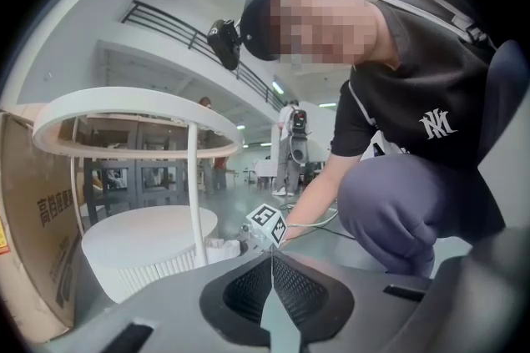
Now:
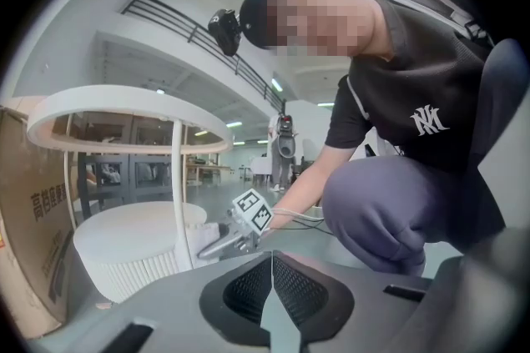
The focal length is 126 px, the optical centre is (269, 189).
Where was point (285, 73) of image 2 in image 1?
[285, 76]
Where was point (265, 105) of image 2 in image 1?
[267, 108]
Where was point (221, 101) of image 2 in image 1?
[223, 105]
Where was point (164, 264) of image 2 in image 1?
[176, 269]
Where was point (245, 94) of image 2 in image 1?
[247, 98]
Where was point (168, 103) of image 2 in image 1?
[183, 106]
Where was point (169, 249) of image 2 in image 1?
[181, 253]
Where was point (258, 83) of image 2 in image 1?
[259, 87]
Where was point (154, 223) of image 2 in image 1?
[164, 227]
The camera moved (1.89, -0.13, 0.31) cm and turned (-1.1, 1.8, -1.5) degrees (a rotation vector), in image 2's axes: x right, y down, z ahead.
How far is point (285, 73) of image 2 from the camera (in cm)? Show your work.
In image 1: (285, 76)
Lens distortion: too large to triangulate
Estimated depth: about 390.6 cm
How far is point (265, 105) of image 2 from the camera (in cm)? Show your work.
In image 1: (267, 108)
Lens distortion: too large to triangulate
Estimated depth: about 343.3 cm
